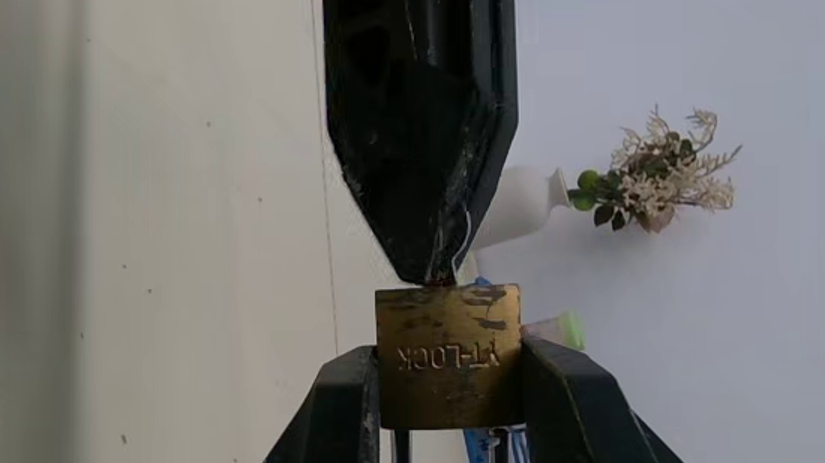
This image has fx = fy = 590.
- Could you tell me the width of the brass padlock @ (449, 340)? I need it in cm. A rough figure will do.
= 2
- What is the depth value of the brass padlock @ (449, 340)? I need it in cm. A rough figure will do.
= 10
